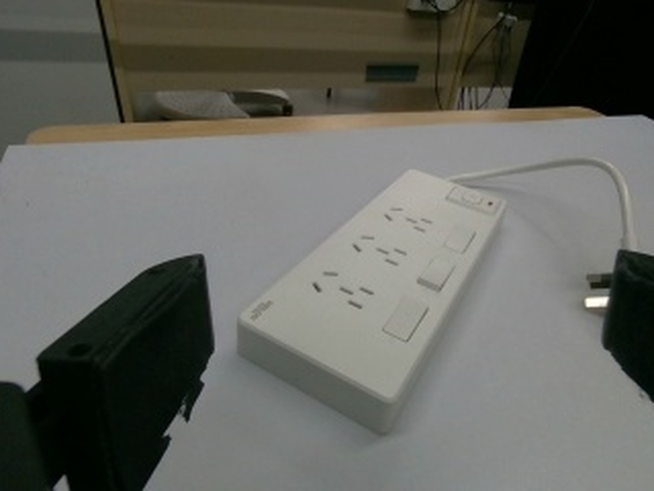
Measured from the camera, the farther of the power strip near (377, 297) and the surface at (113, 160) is the surface at (113, 160).
